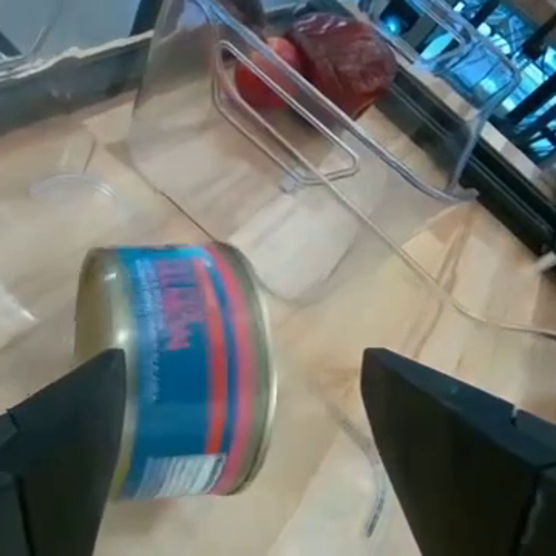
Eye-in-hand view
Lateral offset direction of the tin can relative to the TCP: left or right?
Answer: Left.
